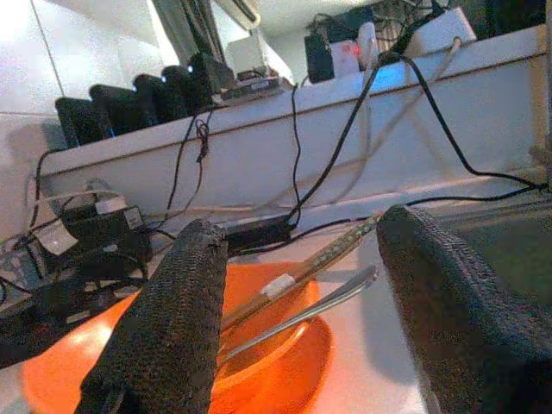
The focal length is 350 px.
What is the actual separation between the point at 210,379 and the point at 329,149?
1.664ft

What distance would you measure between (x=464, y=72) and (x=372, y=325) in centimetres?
41.3

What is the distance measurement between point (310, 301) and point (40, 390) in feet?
0.56

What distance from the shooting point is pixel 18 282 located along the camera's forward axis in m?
0.61

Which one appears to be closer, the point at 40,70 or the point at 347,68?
the point at 347,68

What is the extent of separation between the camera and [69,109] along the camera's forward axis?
2.269ft

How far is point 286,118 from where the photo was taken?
56.3 centimetres

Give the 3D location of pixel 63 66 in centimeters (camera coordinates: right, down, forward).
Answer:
(-50.5, -33.1, 80.3)

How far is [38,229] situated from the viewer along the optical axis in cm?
54.2

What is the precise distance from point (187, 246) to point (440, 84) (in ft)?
1.76

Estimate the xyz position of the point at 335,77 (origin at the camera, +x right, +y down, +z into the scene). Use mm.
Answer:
(96, -224, 590)

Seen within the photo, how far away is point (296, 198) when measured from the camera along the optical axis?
1.932 ft

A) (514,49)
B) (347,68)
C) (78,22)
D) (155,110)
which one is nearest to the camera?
(514,49)

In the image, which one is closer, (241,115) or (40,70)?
(241,115)

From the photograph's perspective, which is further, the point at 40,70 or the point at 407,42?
the point at 40,70

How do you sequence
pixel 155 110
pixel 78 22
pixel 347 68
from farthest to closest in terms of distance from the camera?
pixel 78 22, pixel 155 110, pixel 347 68

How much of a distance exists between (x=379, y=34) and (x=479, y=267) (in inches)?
22.72

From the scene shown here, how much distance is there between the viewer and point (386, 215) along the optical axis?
0.333 feet

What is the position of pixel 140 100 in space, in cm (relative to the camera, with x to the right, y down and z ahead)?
(-27.1, -21.0, 67.3)

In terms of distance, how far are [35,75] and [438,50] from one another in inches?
30.83

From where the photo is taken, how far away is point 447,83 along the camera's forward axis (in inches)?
20.10

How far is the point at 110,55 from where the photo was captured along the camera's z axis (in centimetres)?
96.4

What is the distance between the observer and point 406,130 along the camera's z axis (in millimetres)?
535
